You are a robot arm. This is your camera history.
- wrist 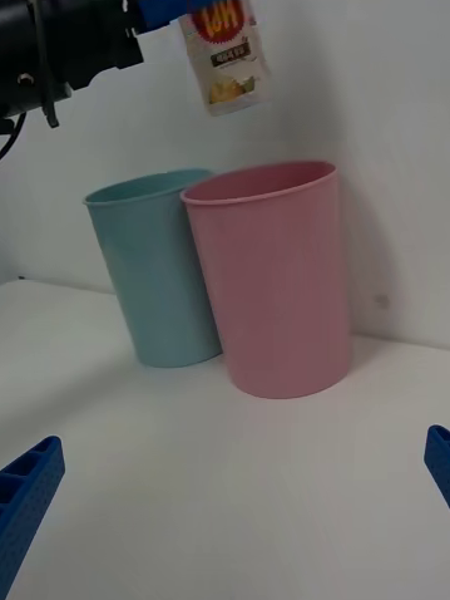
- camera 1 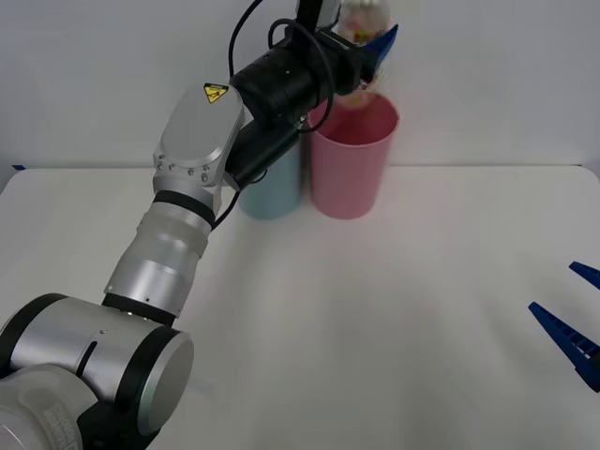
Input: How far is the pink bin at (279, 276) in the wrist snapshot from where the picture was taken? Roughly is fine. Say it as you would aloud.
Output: Eighteen inches.
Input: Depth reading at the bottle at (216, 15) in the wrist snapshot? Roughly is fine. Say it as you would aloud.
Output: Fifteen inches.
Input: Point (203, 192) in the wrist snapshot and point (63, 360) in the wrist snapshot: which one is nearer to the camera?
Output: Point (203, 192) in the wrist snapshot.
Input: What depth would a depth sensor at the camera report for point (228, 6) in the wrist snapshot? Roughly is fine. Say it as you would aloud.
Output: Fifteen inches.
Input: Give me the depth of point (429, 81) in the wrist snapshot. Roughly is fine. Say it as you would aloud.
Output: Eighteen inches.
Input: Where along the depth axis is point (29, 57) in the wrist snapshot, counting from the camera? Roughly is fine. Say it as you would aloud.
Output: Thirteen inches.
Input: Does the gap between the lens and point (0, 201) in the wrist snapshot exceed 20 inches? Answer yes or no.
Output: Yes.
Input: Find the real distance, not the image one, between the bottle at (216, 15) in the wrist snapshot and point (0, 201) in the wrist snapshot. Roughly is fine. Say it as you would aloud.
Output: Thirty-three inches.
